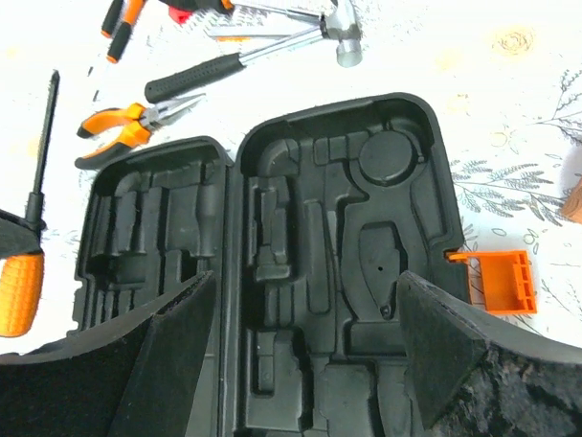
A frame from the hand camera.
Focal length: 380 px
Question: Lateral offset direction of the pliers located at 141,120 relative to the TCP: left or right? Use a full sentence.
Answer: Relative to the gripper, the pliers located at 141,120 is on the left.

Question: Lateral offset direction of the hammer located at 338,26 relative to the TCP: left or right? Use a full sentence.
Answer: Relative to the gripper, the hammer located at 338,26 is on the right.

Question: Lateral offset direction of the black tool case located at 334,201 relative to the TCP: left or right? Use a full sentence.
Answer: Relative to the gripper, the black tool case located at 334,201 is on the right.

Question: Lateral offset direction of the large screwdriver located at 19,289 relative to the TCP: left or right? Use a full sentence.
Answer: Relative to the gripper, the large screwdriver located at 19,289 is on the left.

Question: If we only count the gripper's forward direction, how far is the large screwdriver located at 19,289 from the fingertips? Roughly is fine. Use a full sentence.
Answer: The gripper's remaining advance to be level with the large screwdriver located at 19,289 is 5 centimeters.

